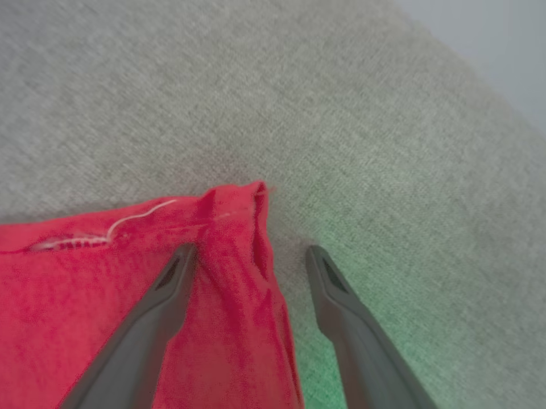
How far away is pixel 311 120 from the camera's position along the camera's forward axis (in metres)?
0.120

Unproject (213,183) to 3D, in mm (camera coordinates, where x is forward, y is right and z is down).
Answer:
(107, -23, -8)

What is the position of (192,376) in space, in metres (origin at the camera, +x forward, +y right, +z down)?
(0.093, -0.027, 0.059)

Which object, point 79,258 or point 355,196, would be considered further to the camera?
point 355,196

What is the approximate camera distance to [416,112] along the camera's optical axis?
0.447ft

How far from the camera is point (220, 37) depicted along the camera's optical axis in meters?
0.114

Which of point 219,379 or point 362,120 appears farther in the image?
point 362,120

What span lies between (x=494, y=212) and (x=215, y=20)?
0.502 feet

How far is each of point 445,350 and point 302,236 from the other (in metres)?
0.079

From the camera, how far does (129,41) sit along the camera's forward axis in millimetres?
104

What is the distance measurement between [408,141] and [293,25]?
0.073 metres

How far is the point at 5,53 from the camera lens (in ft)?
0.305

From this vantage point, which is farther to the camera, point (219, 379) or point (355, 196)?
point (355, 196)

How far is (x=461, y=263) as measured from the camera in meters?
0.131

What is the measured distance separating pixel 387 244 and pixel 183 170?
0.088m

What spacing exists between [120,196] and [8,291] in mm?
48

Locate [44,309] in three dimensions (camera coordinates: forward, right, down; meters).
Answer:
(0.087, -0.076, 0.035)

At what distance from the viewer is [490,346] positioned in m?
0.130

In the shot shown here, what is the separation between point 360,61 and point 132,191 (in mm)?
115

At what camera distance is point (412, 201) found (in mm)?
127

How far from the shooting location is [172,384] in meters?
0.092
